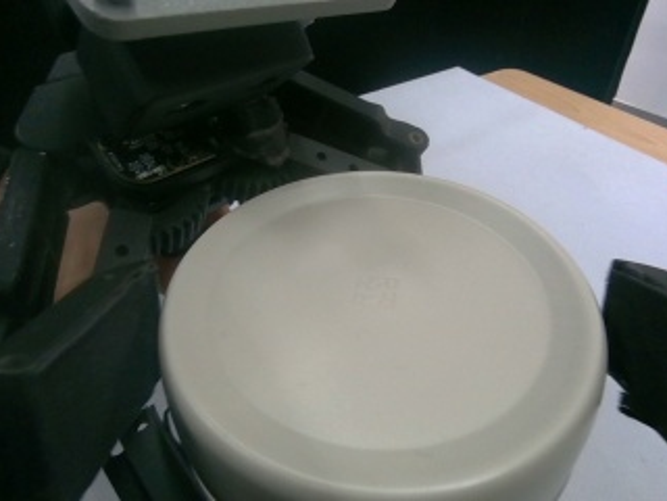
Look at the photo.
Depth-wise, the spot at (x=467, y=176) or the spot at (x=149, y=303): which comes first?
Looking at the spot at (x=467, y=176) and the spot at (x=149, y=303), the camera sits closer to the spot at (x=149, y=303).
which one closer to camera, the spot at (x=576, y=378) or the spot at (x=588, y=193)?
Of the two, the spot at (x=576, y=378) and the spot at (x=588, y=193), the one nearest the camera is the spot at (x=576, y=378).
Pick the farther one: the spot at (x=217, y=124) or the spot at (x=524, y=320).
Given the spot at (x=217, y=124) and the spot at (x=524, y=320), the farther one from the lens is the spot at (x=217, y=124).
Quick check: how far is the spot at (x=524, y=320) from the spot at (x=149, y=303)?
Taking depth into account, the spot at (x=524, y=320) and the spot at (x=149, y=303) are 6.8cm apart.
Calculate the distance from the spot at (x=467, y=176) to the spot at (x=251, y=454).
Measured in 3D, the distance from the spot at (x=467, y=176) to the spot at (x=251, y=454) is 38.2cm.
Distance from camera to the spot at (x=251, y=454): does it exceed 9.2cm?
No.
